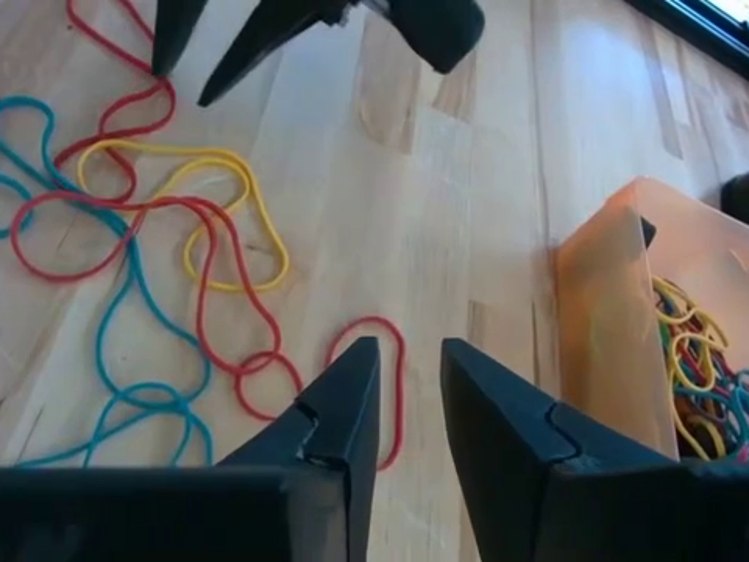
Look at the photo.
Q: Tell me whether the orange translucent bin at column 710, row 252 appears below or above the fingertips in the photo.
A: In the photo, the orange translucent bin at column 710, row 252 is above the fingertips.
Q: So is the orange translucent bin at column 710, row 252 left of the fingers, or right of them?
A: With the gripper as reference, the orange translucent bin sits to the right.
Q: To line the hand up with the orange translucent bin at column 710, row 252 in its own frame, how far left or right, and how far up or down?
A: The alignment correction needed for the orange translucent bin at column 710, row 252 in the tool frame is 0.205 m to the right and 0.042 m down.
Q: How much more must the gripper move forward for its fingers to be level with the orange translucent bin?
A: The fingertips would come level with the orange translucent bin after a forward move of 0.213 m.
